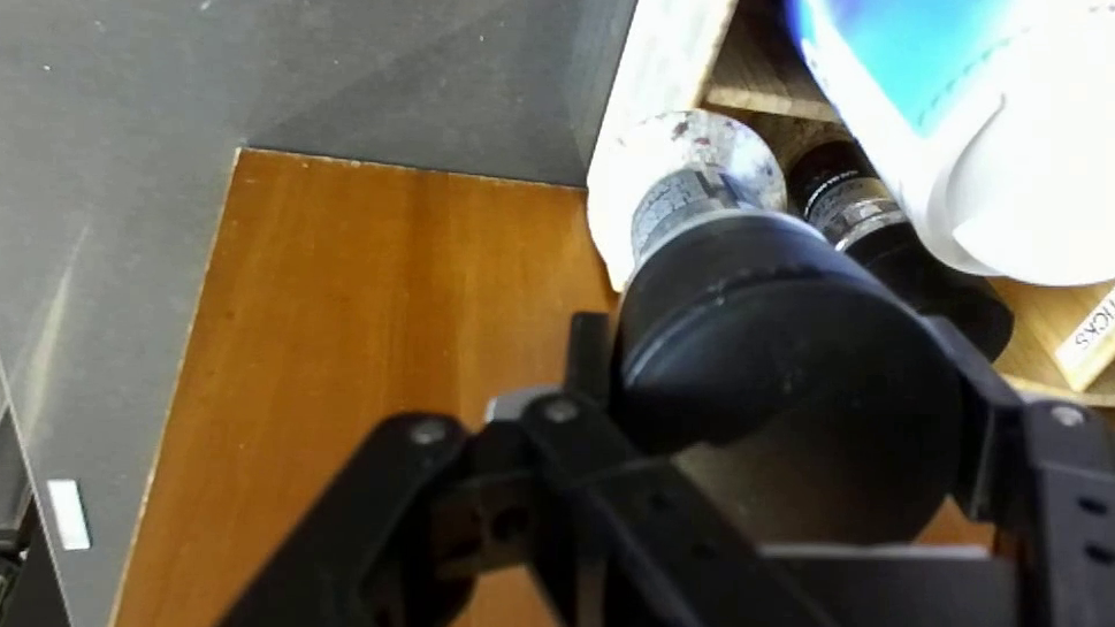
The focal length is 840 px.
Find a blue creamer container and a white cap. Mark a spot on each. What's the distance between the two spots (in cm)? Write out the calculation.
Blue creamer container: at (1020, 96), depth ≈ 20.1 cm
White cap: at (1071, 191), depth ≈ 20.7 cm
Difference in the image plane ≈ 2.7 cm
Depth difference = 20.7 - 20.1 = 0.6 cm
Total distance = √(difference in the image plane² + depth difference²) = √(2.7² + 0.6²) = 2.8 cm
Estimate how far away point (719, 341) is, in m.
0.13
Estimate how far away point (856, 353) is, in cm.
12.9
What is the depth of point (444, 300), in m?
0.35
